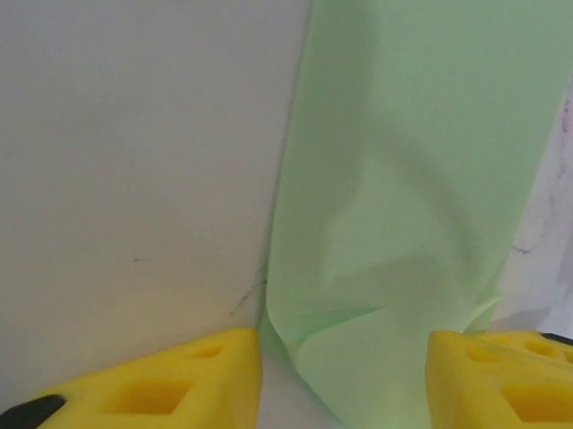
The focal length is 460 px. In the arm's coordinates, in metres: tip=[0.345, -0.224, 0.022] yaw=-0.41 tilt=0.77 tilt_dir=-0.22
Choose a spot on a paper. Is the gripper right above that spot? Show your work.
Paper: pixel (447, 34)
Where the gripper would land: (309, 328)
Gap right in the image ≈ 0.041 m
Gap up in the image ≈ 0.061 m
Image right, in the arm's axes = (cos(yaw), sin(yaw)) = (cos(-0.41), sin(-0.41)) = (0.917, -0.399)
Image up, in the arm's axes = (-sin(yaw), cos(yaw)) = (0.399, 0.917)
Move = gap right · image right + gap up · image up = 0.041 · (0.917, -0.399) + 0.061 · (0.399, 0.917) = (0.062, 0.040) m
New position = tip + move = (0.345, -0.224) + (0.062, 0.040) = (0.407, -0.184) m
Length of the move = √(0.062² + 0.040²) = 0.074 m
Lined up (within 0.02 m)? 0.074 ≥ 0.02, so no
